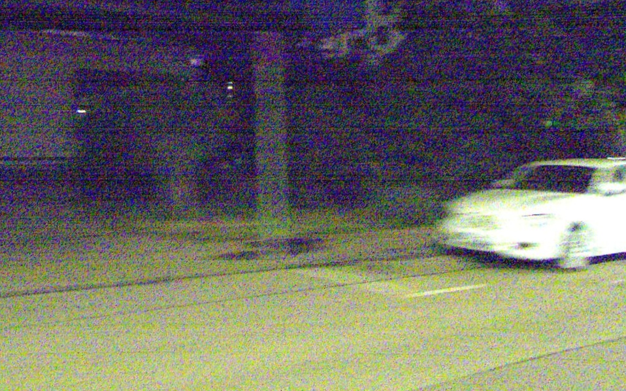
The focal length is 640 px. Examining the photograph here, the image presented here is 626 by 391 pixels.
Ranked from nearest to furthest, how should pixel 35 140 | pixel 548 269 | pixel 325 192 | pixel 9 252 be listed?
pixel 9 252
pixel 548 269
pixel 325 192
pixel 35 140

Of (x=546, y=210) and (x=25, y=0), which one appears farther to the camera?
(x=25, y=0)

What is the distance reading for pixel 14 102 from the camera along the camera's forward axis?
58.7 ft

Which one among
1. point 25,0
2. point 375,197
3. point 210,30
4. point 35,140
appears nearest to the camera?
point 375,197

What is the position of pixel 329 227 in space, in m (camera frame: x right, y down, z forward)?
(0.24, 0.50, 10.94)

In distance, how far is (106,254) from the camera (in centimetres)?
788

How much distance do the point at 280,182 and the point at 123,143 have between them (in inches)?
179

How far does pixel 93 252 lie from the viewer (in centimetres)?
794

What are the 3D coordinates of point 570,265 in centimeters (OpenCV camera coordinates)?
(317, 82, 880)

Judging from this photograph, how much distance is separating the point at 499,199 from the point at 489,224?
0.36m

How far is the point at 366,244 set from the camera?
30.9ft

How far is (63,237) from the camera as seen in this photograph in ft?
28.9

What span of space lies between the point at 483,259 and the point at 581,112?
7472 mm

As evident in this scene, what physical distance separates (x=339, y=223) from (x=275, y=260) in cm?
333

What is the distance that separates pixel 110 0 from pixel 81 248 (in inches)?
381

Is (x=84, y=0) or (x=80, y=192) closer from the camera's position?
(x=80, y=192)

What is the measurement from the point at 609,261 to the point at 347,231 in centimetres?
354

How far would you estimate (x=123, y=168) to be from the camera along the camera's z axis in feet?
42.0

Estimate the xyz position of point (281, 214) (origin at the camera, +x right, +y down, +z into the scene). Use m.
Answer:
(-0.61, 0.33, 11.67)

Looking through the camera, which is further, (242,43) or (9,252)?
(242,43)

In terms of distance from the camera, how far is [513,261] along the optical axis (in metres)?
8.93

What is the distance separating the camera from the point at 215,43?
2585 cm

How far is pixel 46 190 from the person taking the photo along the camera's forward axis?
12954 mm
